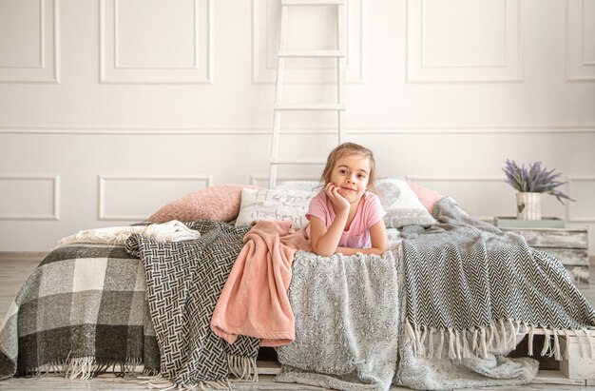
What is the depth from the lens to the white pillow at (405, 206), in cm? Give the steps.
Edges: (375, 181), (436, 222)
Actual size across the line of sight ≈ 33.7 cm
Size in pixels = √((436 − 375)² + (222 − 181)²) = 73 px
Focal length ≈ 630 px
Distance from the camera = focal length × actual size / size in pixels = 630 × 33.7 / 73 = 290.8 cm
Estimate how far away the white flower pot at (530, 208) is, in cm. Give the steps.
Edges: (528, 192), (528, 220)
Actual size across the line of sight ≈ 14.4 cm
Size in pixels = 220 − 192 = 28 px
Distance from the camera = focal length × actual size / size in pixels = 630 × 14.4 / 28 = 324.0 cm
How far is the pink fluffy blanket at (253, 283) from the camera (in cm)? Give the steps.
Edges: (280, 220), (261, 346)
Actual size across the line of sight ≈ 36.9 cm
Size in pixels = √((280 − 261)² + (346 − 220)²) = 127 px
Distance from the camera = focal length × actual size / size in pixels = 630 × 36.9 / 127 = 183.0 cm
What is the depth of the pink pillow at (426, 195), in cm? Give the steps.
Edges: (408, 182), (436, 202)
Actual size across the line of sight ≈ 17.3 cm
Size in pixels = √((436 − 408)² + (202 − 182)²) = 34 px
Distance from the camera = focal length × actual size / size in pixels = 630 × 17.3 / 34 = 320.6 cm
